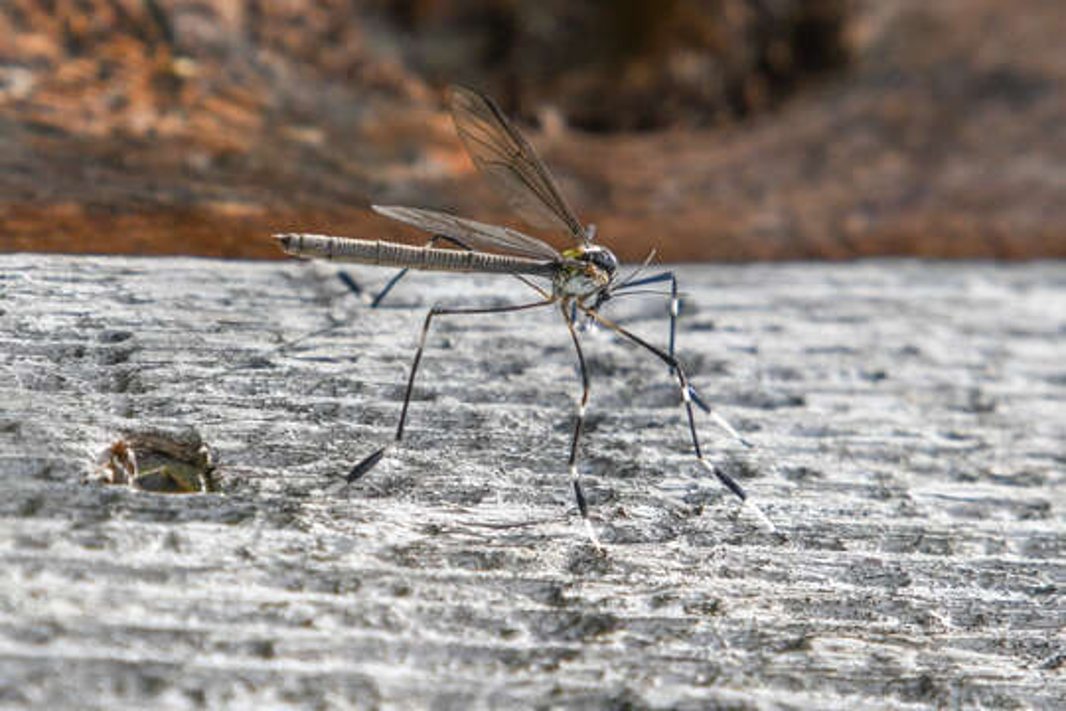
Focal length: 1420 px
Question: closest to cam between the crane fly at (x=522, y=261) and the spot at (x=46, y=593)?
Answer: spot at (x=46, y=593)

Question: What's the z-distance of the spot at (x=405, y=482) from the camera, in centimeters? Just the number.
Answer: 5.2

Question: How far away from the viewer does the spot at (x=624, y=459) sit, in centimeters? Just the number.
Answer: 5.6

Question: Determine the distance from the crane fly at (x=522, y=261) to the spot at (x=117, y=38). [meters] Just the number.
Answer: 0.024

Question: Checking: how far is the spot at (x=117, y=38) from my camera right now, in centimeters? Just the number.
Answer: 7.2

